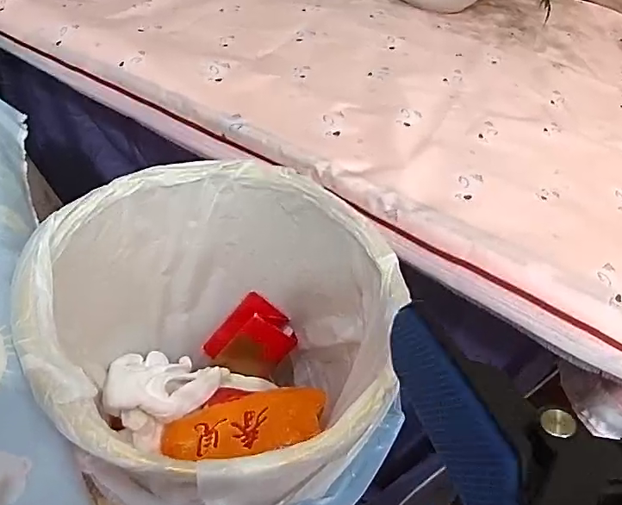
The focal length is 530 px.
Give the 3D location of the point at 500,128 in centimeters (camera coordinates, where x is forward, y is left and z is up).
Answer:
(46.9, -18.2, 10.6)

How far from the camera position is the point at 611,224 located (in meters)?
0.394

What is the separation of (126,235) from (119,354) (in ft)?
0.408

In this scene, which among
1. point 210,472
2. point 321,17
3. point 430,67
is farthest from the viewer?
point 321,17

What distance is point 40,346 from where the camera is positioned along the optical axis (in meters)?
0.277

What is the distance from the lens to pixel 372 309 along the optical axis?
0.367m

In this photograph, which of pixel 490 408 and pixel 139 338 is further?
pixel 139 338

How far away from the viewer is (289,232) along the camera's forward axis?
429mm

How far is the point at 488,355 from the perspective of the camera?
1.962 ft

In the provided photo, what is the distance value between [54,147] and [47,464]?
29.38 inches

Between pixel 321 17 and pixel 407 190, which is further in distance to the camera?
pixel 321 17

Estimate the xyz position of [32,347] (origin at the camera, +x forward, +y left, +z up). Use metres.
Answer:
(0.273, 0.155, -0.060)

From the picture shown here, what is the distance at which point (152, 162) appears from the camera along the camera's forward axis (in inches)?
29.51

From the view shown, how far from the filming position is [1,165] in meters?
0.433

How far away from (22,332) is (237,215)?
0.668 feet

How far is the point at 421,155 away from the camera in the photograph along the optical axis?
420mm

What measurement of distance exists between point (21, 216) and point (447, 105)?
40.0cm

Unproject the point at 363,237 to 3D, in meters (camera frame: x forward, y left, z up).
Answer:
(0.377, -0.037, 0.010)

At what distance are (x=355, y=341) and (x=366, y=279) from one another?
0.047 meters

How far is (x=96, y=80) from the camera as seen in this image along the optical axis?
0.470m

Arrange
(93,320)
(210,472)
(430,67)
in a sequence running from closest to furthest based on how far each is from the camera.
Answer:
(210,472), (93,320), (430,67)

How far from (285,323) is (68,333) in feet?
0.660

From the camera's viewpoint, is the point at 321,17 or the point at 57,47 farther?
the point at 321,17
